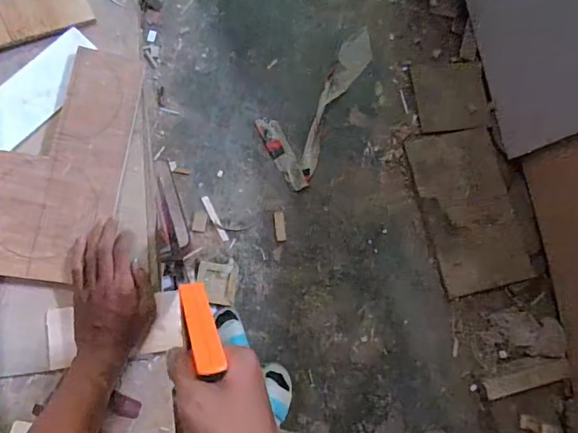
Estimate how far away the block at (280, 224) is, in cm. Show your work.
Edges: (278, 211), (281, 242)
Actual span ~ 9.8 cm
Span in the image = sqrt((281 - 278)**2 + (242 - 211)**2) = 31 px
Focal length ~ 440 px
Depth = focal length * actual span / span in the image = 440 * 9.8 / 31 = 139.1 cm
